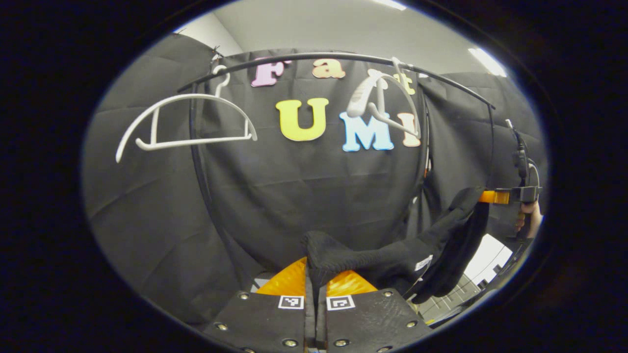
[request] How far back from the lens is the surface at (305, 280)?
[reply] The surface at (305, 280) appears at a camera distance of 78 mm.
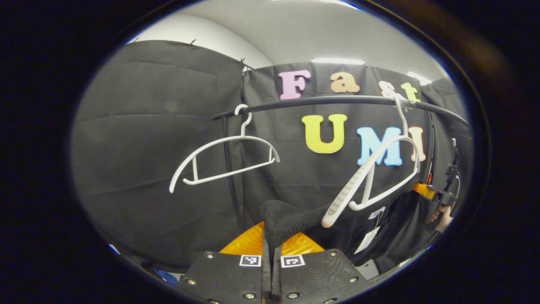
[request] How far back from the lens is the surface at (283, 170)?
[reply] The surface at (283, 170) appears at a camera distance of 1076 mm.
